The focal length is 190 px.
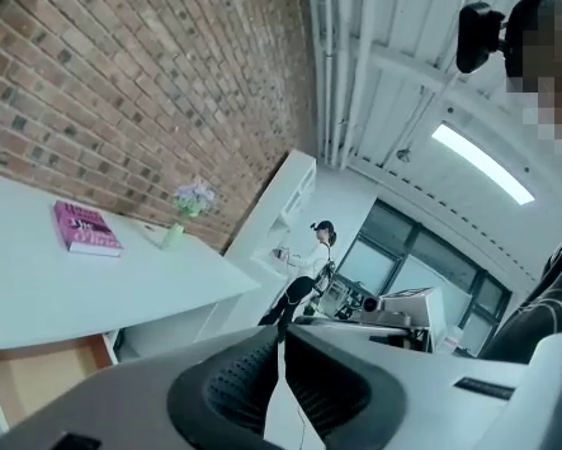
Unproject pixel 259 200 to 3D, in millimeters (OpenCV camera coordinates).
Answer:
(-231, -260, 2039)

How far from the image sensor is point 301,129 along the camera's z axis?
87.15 inches

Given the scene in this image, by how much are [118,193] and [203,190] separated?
0.441m

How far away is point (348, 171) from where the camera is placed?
3406mm

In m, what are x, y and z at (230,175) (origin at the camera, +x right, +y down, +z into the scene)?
(-0.412, -0.406, 1.514)

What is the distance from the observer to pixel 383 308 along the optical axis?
19.8 centimetres

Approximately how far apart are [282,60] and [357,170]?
255.9 cm

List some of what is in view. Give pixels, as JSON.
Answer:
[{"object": "desk", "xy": [26, 285]}]

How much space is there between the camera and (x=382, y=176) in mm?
3259

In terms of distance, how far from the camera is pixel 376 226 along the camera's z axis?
3.447 meters

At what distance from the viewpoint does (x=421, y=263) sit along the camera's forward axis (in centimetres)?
318.5

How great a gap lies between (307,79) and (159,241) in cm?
196.4

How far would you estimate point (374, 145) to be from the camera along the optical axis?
9.358ft

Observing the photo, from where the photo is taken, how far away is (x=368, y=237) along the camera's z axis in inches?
134.37

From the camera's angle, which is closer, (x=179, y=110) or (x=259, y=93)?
(x=179, y=110)

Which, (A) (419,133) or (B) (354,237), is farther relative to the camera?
(B) (354,237)

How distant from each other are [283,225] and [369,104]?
1985 mm

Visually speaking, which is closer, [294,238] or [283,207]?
[283,207]
